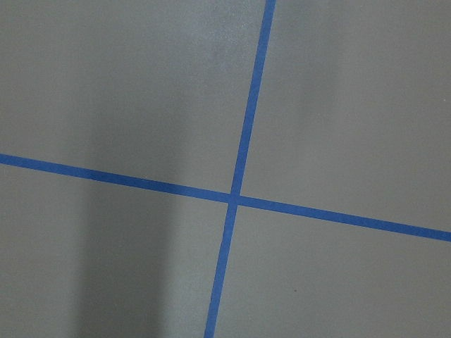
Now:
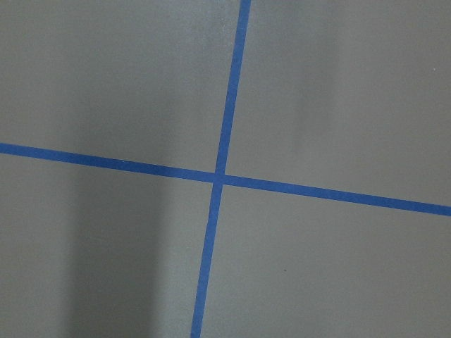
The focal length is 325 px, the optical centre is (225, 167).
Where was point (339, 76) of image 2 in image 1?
[352, 104]
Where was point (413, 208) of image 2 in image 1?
[421, 233]
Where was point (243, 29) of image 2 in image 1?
[262, 56]
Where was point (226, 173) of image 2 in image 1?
[241, 194]
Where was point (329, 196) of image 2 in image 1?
[340, 219]
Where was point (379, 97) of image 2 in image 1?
[391, 125]
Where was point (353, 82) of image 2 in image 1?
[366, 110]
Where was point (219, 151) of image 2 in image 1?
[235, 172]
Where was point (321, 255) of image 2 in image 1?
[331, 277]
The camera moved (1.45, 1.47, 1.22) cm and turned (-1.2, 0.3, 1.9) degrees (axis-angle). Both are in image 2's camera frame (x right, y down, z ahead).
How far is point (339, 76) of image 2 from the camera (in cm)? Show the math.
In image 1: (352, 104)
Lens distortion: small
With the camera's turn undone = (352, 104) rotated by (1.2, -0.3, -1.9) degrees = (348, 93)
Shift in y = 93 - 76 = 17 px
Pixels from centre = 93 - 167 = -74 px
Depth = (focal length * move down - pixels from centre * move ahead) / shift = (325 * 1.47 - (-74) * 1.22) / 17 = (477.75 - (-90.28)) / 17 = 568.03 / 17 = 33.4 cm
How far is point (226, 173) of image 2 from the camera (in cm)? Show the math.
In image 1: (241, 194)
Lens distortion: small
With the camera's turn undone = (241, 194) rotated by (1.2, -0.3, -1.9) degrees = (240, 187)
Shift in x = 240 - 226 = 14 px
Pixels from centre = 240 - 225 = 15 px
Depth = (focal length * move right - pixels from centre * move ahead) / shift = (325 * 1.45 - 15 * 1.22) / 14 = (471.25 - 18.3) / 14 = 452.95 / 14 = 32.4 cm
